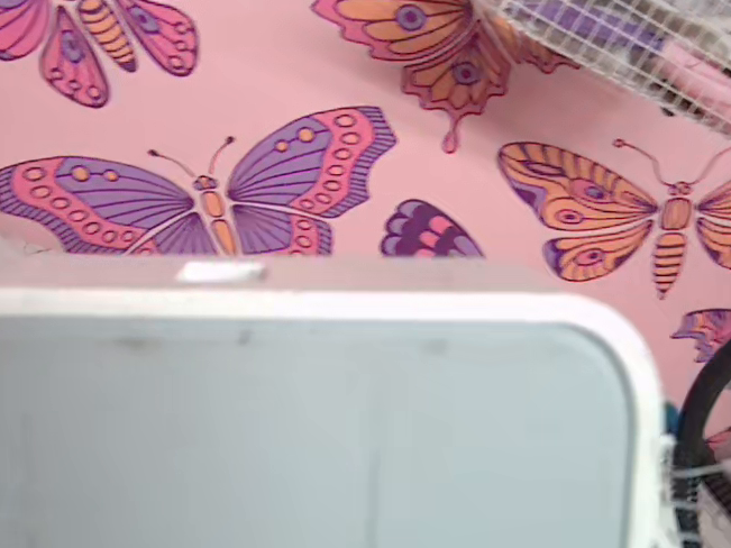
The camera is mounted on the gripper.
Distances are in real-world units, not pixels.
Now find how far the spot at pixel (442, 535) is from the spot at pixel (235, 478).
21 mm.
At what distance from the camera does the spot at pixel (396, 471) appear?
73 mm.
Are the camera and the spot at pixel (487, 137) less than 910 mm apart? (Y/N)
Y.
Which one's nearer, the spot at pixel (344, 546) or the spot at pixel (46, 9)?
The spot at pixel (344, 546).
Is the spot at pixel (235, 478) out past 30 mm from the camera? (Y/N)
Y.
Guess how far the spot at pixel (442, 535) is from the lens.
75 mm.
Find the depth of the spot at pixel (285, 431).
70 mm.
